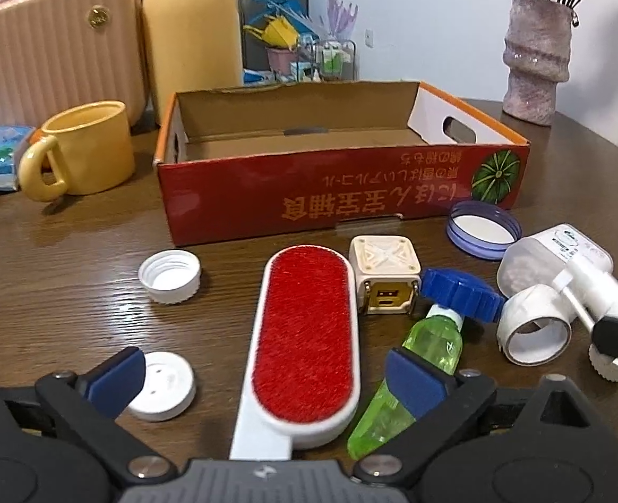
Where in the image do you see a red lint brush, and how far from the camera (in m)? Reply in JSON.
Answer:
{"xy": [305, 340], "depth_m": 0.192}

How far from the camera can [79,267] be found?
0.275m

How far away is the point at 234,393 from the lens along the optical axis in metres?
0.198

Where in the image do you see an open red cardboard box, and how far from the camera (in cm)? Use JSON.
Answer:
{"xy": [337, 189], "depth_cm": 29.8}

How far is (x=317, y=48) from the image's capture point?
1.911 metres

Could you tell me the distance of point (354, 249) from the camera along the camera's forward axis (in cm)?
25.0

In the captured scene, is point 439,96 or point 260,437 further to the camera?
point 439,96

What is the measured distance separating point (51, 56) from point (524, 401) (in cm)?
58.1

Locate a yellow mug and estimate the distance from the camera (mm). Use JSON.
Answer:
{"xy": [82, 157], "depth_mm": 342}

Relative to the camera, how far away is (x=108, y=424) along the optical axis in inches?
2.66

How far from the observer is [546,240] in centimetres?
24.5

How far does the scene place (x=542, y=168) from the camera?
1.521 ft

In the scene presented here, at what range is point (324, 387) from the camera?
0.564 feet

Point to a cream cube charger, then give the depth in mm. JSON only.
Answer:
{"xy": [385, 282], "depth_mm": 231}

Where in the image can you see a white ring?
[534, 329]

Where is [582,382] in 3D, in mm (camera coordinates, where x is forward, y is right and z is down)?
(200, 177, 81)

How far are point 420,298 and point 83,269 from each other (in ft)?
0.821

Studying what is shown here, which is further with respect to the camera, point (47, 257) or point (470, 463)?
point (47, 257)

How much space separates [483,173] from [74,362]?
0.348 meters

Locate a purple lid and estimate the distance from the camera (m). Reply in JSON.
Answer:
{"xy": [483, 228], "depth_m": 0.328}

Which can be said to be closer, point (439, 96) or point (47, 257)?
point (47, 257)

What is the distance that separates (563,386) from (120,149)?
0.417 metres

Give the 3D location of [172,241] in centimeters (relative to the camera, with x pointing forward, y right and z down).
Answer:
(29.5, -10.5, -0.8)
